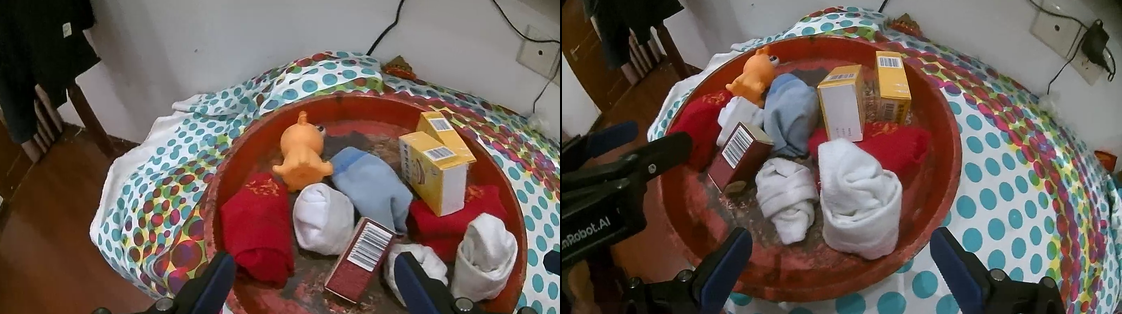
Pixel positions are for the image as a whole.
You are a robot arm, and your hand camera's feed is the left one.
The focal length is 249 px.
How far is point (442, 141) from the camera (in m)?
0.245
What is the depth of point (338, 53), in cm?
41.8
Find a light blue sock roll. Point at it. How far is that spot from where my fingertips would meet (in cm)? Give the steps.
Where the fingertips would meet: pixel (313, 249), depth ≈ 13.1 cm
Light blue sock roll: pixel (371, 189), depth ≈ 21.1 cm
Ahead = object depth − fingertip depth = 21.1 − 13.1 = 8.0 cm
Right of the fingertips ≈ 5.0 cm
Down from the fingertips ≈ -3.1 cm
Total distance = √(ahead² + right² + down²) = √(8.0² + 5.0² + (-3.1)²) = 9.9 cm
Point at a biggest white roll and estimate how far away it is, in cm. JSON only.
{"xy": [486, 258], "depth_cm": 14.7}
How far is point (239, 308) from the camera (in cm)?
15.2
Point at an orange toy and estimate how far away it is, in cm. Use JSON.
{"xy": [302, 157], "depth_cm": 22.6}
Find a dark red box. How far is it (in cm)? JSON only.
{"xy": [362, 262], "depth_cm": 17.3}
